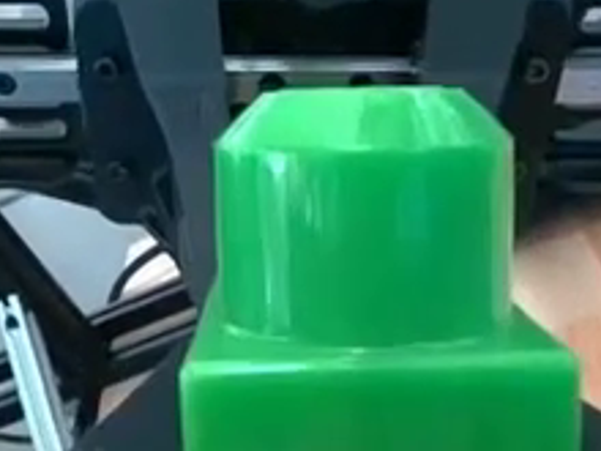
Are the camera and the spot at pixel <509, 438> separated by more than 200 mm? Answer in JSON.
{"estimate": false}

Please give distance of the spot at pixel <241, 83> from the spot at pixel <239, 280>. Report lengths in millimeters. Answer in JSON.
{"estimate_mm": 120}

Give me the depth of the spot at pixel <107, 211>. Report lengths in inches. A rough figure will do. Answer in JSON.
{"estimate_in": 8}

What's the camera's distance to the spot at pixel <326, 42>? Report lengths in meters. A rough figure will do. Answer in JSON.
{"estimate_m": 0.20}

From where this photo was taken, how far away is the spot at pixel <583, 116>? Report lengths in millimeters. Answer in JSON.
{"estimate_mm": 220}

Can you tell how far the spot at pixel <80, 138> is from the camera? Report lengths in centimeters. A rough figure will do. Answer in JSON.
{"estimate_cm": 22}

